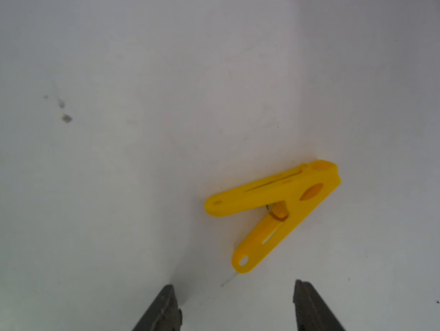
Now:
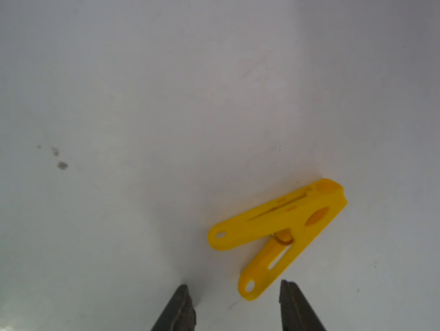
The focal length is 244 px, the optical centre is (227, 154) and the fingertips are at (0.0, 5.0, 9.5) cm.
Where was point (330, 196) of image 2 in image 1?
[325, 172]
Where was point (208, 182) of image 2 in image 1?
[208, 152]
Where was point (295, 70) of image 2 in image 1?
[294, 52]
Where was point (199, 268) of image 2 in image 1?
[194, 243]
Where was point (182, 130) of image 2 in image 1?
[185, 96]
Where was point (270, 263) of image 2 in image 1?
[264, 238]
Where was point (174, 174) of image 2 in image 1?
[175, 140]
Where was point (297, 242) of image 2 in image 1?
[291, 217]
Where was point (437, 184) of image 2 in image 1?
[426, 181]
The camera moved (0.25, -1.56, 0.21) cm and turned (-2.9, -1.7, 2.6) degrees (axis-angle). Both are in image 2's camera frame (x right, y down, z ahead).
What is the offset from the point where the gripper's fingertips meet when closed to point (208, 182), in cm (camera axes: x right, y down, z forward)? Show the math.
Same point in image 1: (208, 152)
Lens distortion: small
With the camera's turn undone = (208, 152) rotated by (2.9, 1.7, -2.6) degrees = (215, 140)
Parallax in y = 140 - 182 = -42 px
Pixels from centre = 140 - 154 = -14 px
Depth = (focal length × move down - pixels from centre × move ahead) / parallax = (244 × (-1.56) - (-14) × 0.21) / (-42) = (-380.64 - (-2.94)) / (-42) = -377.7 / (-42) = 9.0 cm
Right of the camera = (x - centre x) × depth / focal length = (208 - 227) × 9.0 / 244 = -0.7 cm
Down from the camera = (y - centre y) × depth / focal length = (182 - 154) × 9.0 / 244 = 1.0 cm
Offset = (right, down, depth) - fingertips = (-0.7, 1.0, 9.0) - (0.0, 5.0, 9.5) = (-0.7, -4.0, -0.5) cm
If I closed now, would that point be between the fingertips? no
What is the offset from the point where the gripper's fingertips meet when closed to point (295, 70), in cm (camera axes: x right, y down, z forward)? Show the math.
Same point in image 1: (294, 52)
Lens distortion: small
With the camera's turn undone = (294, 52) rotated by (2.9, 1.7, -2.6) degrees = (298, 33)
Parallax in y = 33 - 70 = -37 px
Pixels from centre = 33 - 154 = -121 px
Depth = (focal length × move down - pixels from centre × move ahead) / parallax = (244 × (-1.56) - (-121) × 0.21) / (-37) = (-380.64 - (-25.41)) / (-37) = -355.23 / (-37) = 9.6 cm
Right of the camera ≈ 2.7 cm
Down from the camera ≈ -3.1 cm
Offset = (right, down, depth) - fingertips = (2.7, -3.1, 9.6) - (0.0, 5.0, 9.5) = (2.7, -8.1, 0.1) cm
If I closed now, would that point be between the fingertips? no
